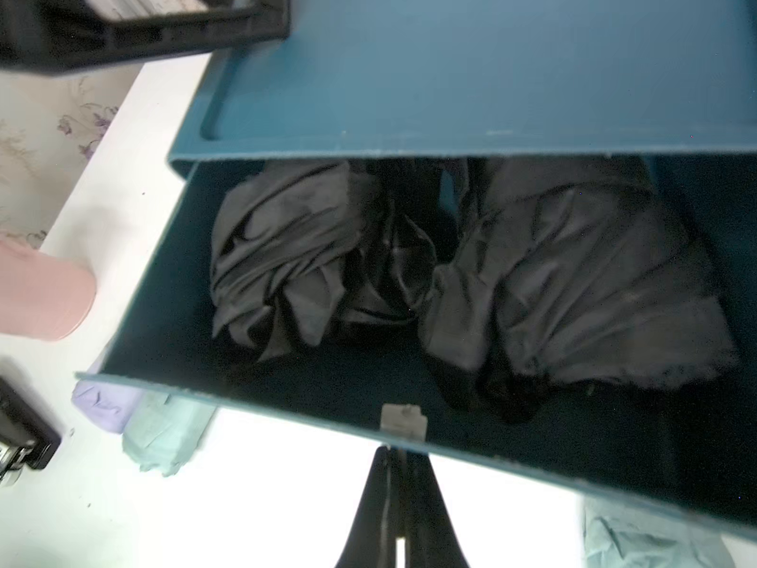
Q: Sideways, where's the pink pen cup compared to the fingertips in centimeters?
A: Left: 38.2 cm.
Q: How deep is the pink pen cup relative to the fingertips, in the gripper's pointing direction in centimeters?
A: 21.6 cm.
